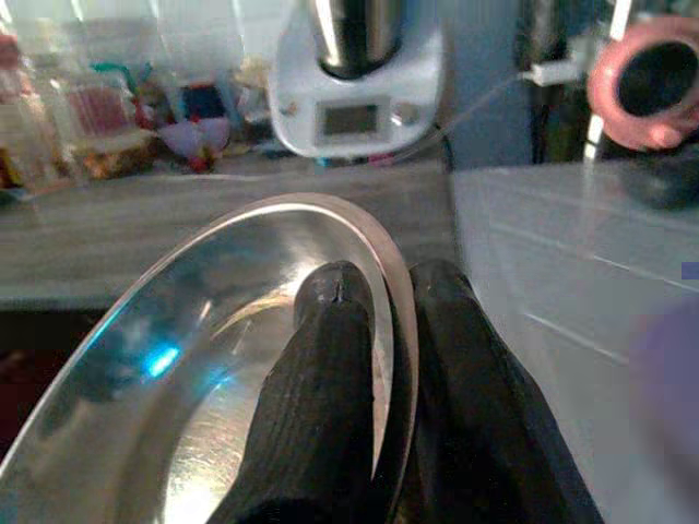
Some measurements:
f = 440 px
Can you tell how far the small display is from the camera, in mm?

Close to 687 millimetres.

What's the real length of the small display, longest dimension, in mm?

Around 85 millimetres long.

